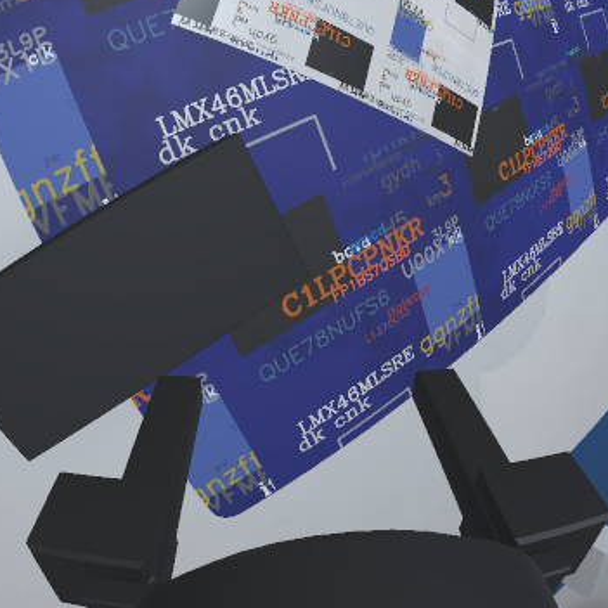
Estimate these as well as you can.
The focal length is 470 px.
If I wanted my jaws lined up with the box at pixel (120,297), how far would I slide sideways? Measure in mm. A rough figure will do. Count right as positive.
-76
How far is it, along the gripper's heading, from the fingertips to the box at pixel (120,297)? Measure in mm. A rough figure will do.
67
